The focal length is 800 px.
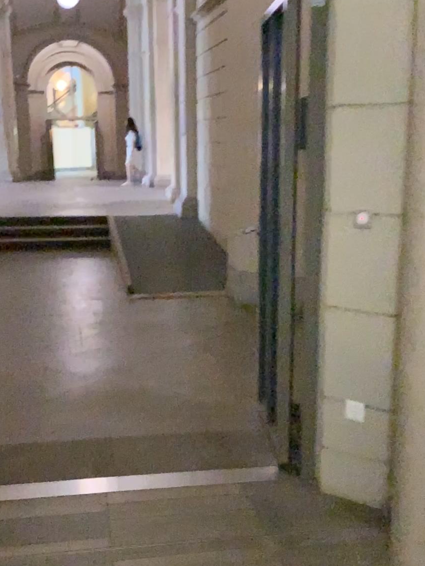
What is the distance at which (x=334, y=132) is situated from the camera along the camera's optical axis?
10.6ft

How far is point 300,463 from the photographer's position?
372 cm

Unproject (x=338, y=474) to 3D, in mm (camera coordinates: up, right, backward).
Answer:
(-830, 544, -3421)

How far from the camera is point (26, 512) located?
10.7 feet

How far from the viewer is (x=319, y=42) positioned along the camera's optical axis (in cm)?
329

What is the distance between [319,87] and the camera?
3.31 metres

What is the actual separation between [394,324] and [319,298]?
0.72 metres

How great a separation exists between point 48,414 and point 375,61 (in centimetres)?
255

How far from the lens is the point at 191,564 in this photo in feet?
9.37

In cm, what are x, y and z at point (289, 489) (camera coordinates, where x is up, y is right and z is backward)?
(-92, 34, -351)

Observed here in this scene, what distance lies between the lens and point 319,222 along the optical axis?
3.37 meters

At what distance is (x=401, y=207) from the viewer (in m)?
2.59

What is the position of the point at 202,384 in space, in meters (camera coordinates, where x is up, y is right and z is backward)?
(-0.63, -0.06, -4.94)

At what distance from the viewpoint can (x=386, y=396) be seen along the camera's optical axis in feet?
10.2
